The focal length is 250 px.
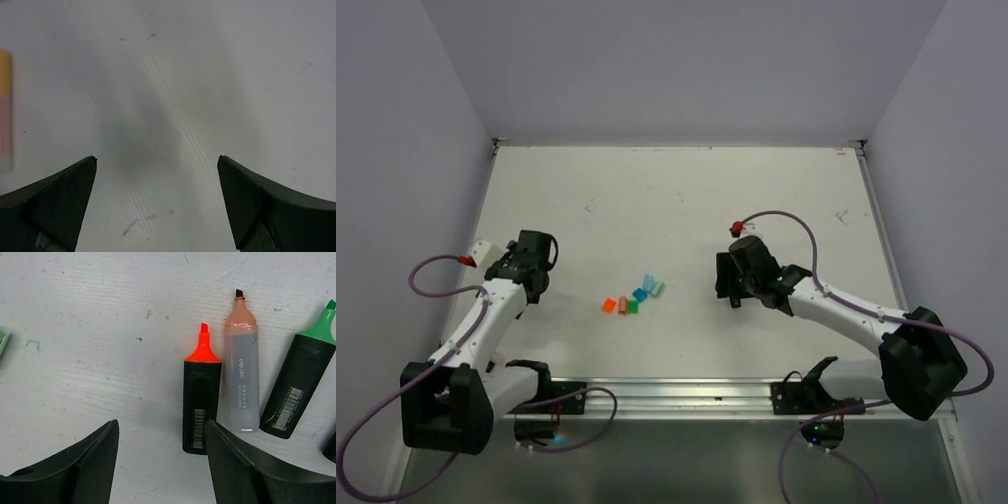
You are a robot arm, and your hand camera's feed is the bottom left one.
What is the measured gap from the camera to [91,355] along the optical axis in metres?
0.206

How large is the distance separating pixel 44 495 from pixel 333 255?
0.208m

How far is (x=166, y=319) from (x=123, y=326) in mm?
35

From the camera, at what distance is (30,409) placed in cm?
22.4

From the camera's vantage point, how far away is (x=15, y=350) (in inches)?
8.55

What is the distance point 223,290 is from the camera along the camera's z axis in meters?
0.181

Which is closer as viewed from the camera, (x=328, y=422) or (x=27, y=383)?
(x=328, y=422)

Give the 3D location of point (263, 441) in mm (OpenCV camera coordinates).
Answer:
(75, 50, 192)

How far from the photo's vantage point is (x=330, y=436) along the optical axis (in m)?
0.182

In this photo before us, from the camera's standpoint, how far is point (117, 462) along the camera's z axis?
0.708 ft

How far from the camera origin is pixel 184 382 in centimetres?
18.4

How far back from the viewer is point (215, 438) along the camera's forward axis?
119 millimetres

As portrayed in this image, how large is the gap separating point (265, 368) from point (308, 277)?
68mm

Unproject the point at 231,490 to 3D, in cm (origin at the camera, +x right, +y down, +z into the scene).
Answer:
(2.4, 4.3, 9.2)

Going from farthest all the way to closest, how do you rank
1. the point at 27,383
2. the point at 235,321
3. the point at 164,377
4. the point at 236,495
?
the point at 27,383 > the point at 164,377 > the point at 235,321 > the point at 236,495

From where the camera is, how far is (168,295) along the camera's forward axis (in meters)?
0.188

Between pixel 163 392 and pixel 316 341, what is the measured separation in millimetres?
114

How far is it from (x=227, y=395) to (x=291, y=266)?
99 millimetres

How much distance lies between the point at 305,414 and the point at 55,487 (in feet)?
0.590

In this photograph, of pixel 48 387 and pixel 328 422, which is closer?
pixel 328 422

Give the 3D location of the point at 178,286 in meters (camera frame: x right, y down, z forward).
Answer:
(0.008, -0.069, 0.186)

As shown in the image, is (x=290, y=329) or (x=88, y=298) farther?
(x=88, y=298)

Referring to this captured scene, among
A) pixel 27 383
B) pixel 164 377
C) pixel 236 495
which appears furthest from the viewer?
pixel 27 383
